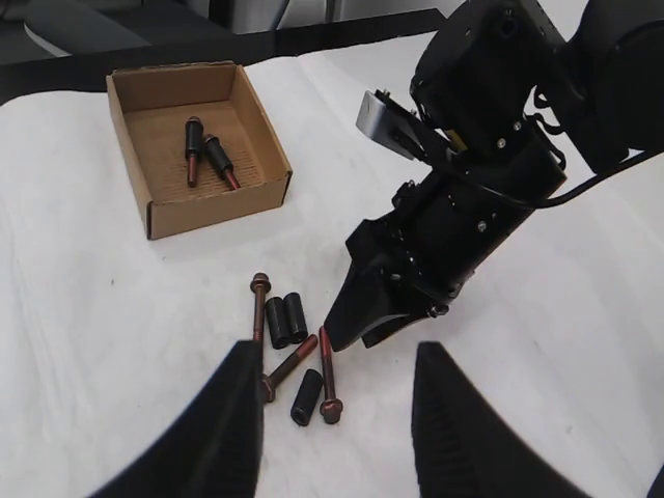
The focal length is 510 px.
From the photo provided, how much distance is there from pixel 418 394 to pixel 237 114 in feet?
1.45

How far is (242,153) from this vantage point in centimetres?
48.3

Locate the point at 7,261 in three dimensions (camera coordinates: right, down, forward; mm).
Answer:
(-236, 25, 376)

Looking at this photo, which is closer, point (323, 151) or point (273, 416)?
point (273, 416)

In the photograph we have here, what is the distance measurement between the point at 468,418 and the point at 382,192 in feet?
1.40

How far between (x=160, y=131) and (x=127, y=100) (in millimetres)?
40

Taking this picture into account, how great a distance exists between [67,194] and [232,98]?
18.0cm

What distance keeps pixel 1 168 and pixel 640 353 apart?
0.56 meters

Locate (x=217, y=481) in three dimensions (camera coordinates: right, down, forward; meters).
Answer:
(-0.017, 0.038, 0.077)

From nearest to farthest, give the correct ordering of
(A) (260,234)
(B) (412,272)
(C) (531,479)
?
1. (C) (531,479)
2. (B) (412,272)
3. (A) (260,234)

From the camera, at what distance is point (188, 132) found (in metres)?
0.46

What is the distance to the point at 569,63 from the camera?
0.828ft

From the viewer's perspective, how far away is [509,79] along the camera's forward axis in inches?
10.20

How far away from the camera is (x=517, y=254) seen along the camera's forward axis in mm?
490

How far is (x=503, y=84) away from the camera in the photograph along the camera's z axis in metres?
0.26

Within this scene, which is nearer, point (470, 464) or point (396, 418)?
point (470, 464)

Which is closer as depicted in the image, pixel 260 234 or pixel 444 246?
pixel 444 246

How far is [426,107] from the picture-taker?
283 mm

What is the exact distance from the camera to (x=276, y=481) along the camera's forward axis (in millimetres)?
339

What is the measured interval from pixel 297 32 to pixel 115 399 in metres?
0.48

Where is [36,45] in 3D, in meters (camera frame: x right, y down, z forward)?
(-0.381, -0.234, 0.665)

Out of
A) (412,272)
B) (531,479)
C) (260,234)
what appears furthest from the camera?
(260,234)

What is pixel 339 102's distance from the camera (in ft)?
1.87
